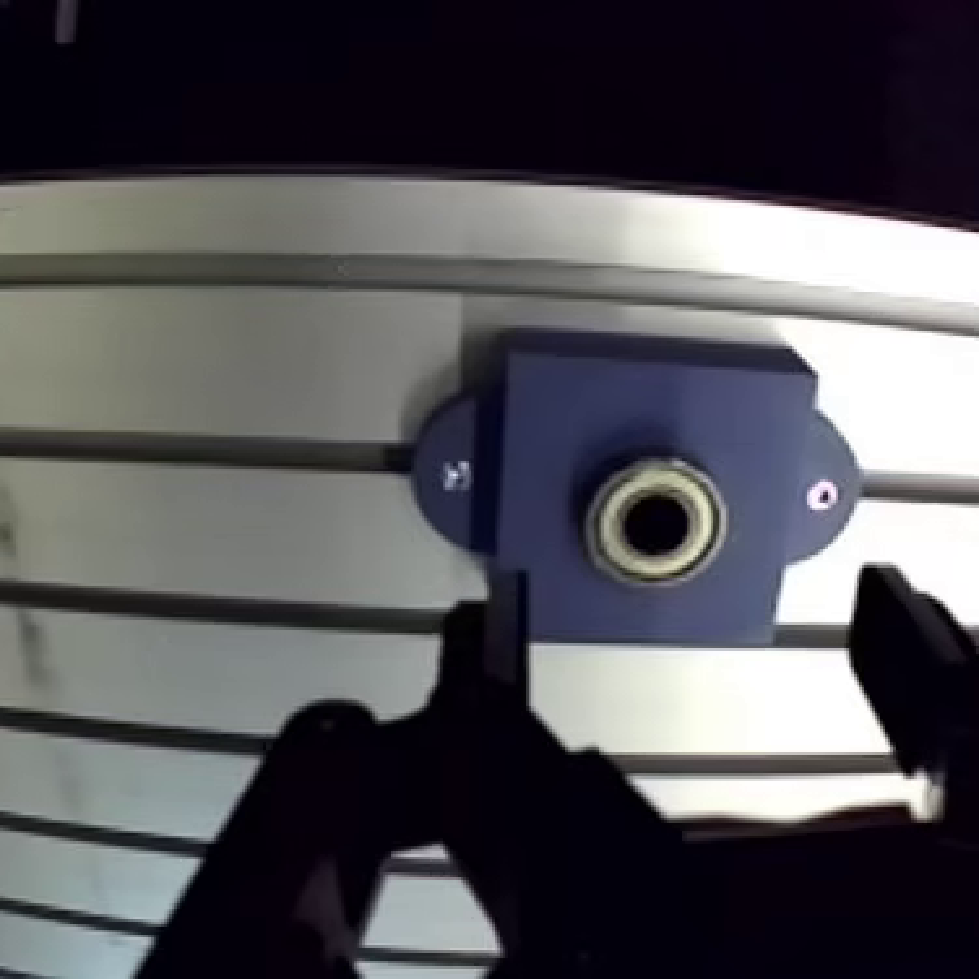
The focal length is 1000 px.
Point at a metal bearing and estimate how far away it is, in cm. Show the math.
Location: (657, 511)
Edge pixels: (587, 522), (725, 522)
Apparent span = 725 − 587 = 138 px
Real span ≈ 3.4 cm
Distance from the camera = focal length × real span ÷ apparent span = 1000 × 3.4 ÷ 138 = 24.6 cm
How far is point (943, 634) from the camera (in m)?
0.14
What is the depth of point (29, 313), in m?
0.24
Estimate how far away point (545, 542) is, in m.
0.25
